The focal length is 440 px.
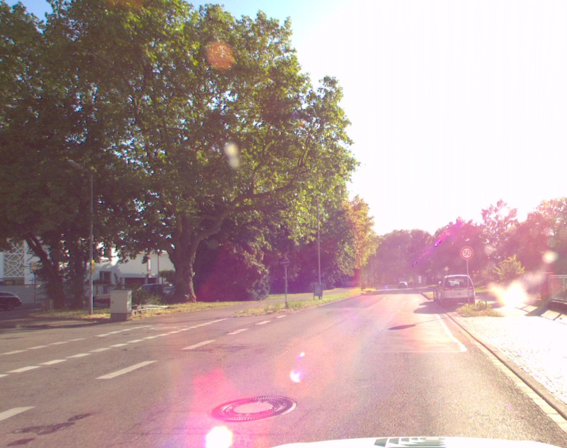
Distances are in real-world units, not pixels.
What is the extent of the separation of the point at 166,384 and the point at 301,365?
6.86ft

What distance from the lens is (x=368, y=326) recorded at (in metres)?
13.6

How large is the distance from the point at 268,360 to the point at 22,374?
162 inches

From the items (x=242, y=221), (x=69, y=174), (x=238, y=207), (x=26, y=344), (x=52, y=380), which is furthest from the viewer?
(x=242, y=221)

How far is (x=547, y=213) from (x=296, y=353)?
154 ft

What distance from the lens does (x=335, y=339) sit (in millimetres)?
10749

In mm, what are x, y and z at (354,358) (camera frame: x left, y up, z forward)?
(-1322, -2464, 7875)

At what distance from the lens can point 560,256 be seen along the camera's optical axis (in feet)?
143

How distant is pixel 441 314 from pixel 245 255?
2303 cm

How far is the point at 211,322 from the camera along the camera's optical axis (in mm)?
17727

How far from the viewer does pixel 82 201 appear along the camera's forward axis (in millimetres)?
23435

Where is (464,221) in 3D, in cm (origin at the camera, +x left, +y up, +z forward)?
(-3197, 70, 7251)

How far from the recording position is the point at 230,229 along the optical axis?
39.3 meters

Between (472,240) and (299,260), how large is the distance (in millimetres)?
36939

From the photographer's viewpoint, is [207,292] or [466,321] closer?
[466,321]

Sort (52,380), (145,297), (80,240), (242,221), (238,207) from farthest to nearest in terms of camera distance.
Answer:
1. (242,221)
2. (238,207)
3. (145,297)
4. (80,240)
5. (52,380)

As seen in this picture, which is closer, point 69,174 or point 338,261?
point 69,174

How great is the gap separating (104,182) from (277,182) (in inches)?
366

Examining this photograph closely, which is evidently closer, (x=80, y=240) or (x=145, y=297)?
(x=80, y=240)

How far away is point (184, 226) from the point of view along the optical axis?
32033mm

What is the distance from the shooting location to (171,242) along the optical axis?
1308 inches

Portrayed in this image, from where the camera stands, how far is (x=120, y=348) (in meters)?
11.5

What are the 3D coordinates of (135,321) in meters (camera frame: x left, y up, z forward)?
(5.99, -4.23, 20.76)
